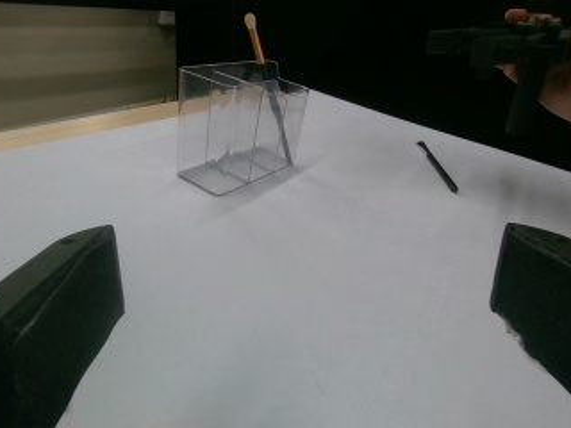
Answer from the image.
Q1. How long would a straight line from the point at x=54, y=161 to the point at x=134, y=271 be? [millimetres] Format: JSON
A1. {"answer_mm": 179}

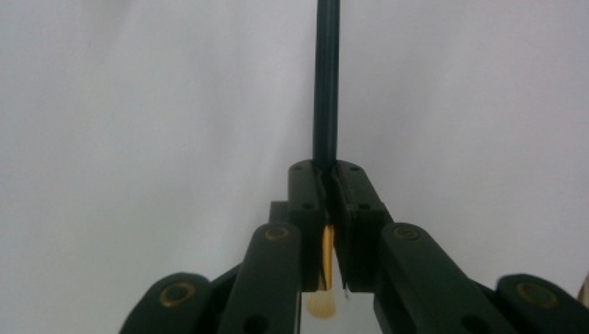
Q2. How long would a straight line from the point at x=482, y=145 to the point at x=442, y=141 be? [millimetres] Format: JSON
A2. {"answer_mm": 24}

